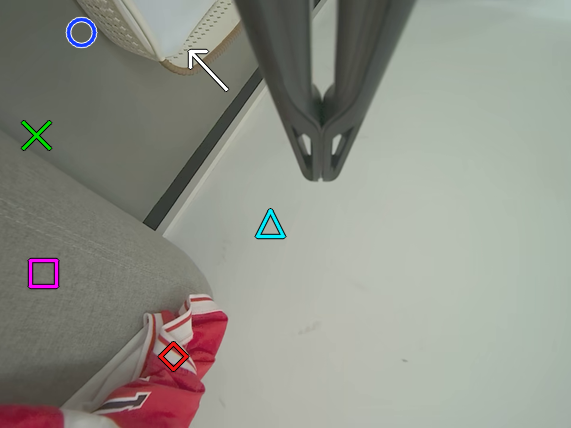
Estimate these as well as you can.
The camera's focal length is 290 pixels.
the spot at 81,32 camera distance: 447 millimeters.
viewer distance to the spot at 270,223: 621 millimeters.
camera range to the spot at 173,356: 251 millimeters.
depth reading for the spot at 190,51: 494 millimeters.
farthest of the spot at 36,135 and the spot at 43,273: The spot at 36,135.
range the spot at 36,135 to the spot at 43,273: 376 millimeters.
